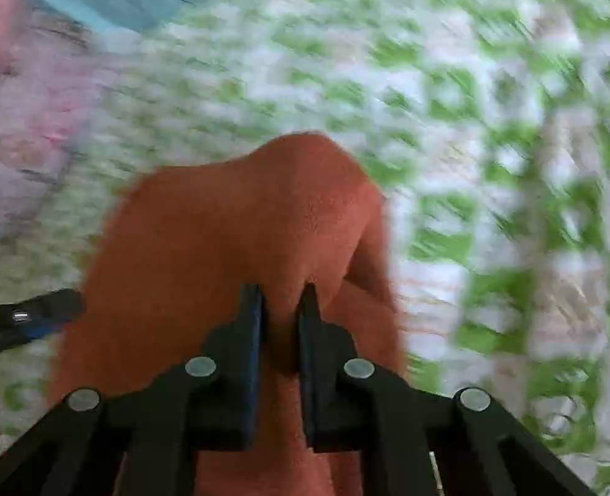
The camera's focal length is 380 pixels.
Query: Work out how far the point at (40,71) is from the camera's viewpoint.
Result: About 461 mm.
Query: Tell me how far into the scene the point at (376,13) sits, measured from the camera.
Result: The depth is 267 mm.
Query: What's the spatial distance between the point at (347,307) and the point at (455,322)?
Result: 68 mm or so.
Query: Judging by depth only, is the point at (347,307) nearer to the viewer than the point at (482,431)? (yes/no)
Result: No
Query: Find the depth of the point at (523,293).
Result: That's 171 mm.
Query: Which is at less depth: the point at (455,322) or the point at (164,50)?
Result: The point at (455,322), it seems.
